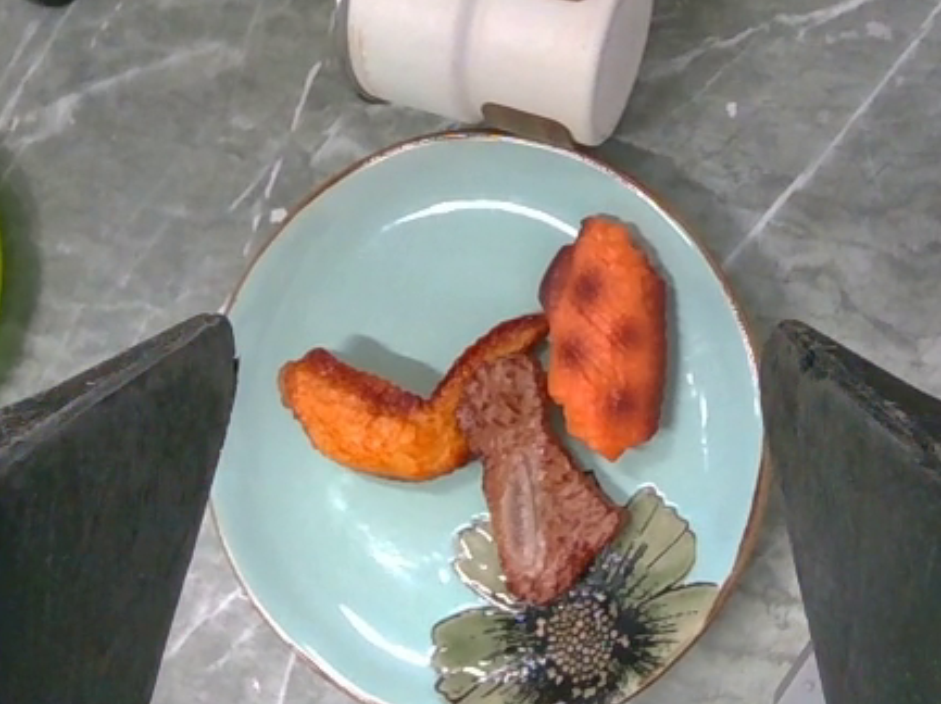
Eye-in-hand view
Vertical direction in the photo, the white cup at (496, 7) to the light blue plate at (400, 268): down.
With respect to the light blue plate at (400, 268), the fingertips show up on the right side of the frame.
